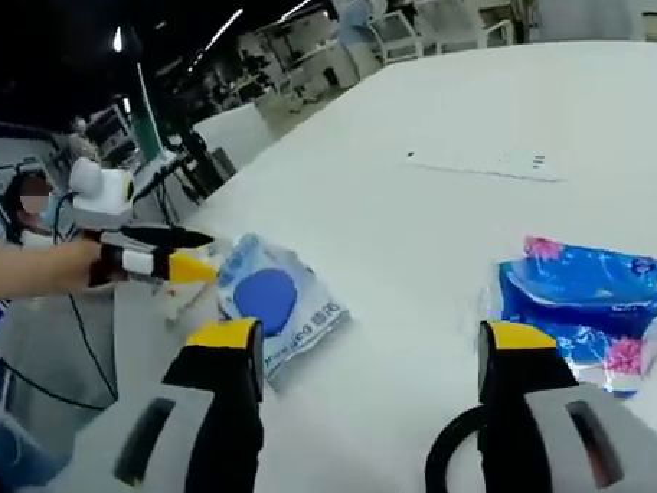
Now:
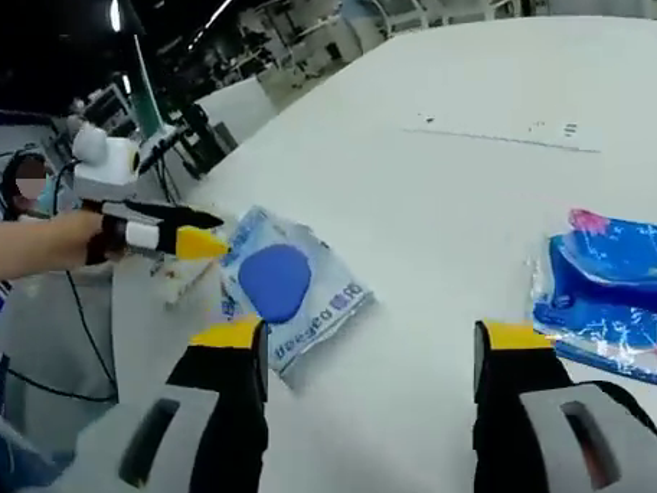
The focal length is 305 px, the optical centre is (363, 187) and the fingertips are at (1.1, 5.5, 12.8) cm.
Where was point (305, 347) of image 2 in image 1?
[288, 356]
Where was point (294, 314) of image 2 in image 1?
[281, 329]
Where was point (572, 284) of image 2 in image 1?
[521, 305]
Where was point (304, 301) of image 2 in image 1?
[290, 319]
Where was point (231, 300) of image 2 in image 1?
[226, 317]
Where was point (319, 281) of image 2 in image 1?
[303, 301]
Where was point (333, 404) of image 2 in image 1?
[313, 410]
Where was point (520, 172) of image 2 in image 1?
[487, 202]
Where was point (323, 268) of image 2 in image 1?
[307, 290]
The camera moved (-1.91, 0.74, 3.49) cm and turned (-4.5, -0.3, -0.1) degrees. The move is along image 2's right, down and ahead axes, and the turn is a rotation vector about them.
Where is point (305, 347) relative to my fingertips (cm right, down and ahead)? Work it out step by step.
In image 1: (288, 356)
Lens distortion: too large to triangulate
Estimated depth ≈ 20.0 cm
Right of the camera ≈ -4.3 cm
Down from the camera ≈ 11.8 cm
From the fingertips = (right, down, depth) - fingertips = (-4.3, 11.8, 20.0) - (1.1, 5.5, 12.8) = (-5.4, 6.3, 7.2) cm
Between the fingers? no
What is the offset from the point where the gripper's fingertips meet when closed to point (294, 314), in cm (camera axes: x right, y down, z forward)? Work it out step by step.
In image 1: (281, 329)
Lens distortion: too large to triangulate
Estimated depth ≈ 24.1 cm
Right of the camera ≈ -5.9 cm
Down from the camera ≈ 10.9 cm
From the fingertips = (right, down, depth) - fingertips = (-5.9, 10.9, 24.1) - (1.1, 5.5, 12.8) = (-7.0, 5.4, 11.3) cm
Between the fingers? no
